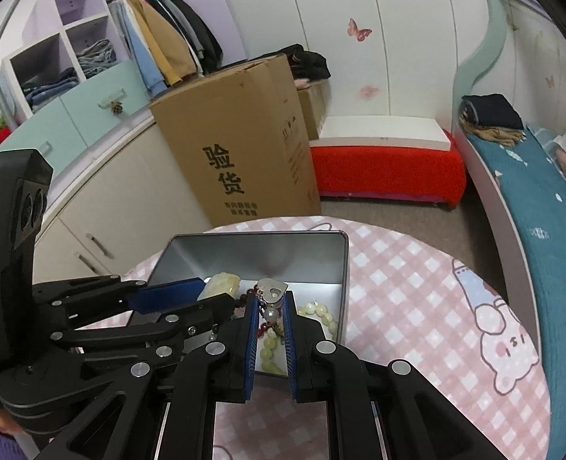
Which one is closer up, pixel <316, 153> or the round pink checked table near <410, 297>?
=> The round pink checked table near <410, 297>
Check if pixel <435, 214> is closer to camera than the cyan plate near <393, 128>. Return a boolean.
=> No cyan plate visible
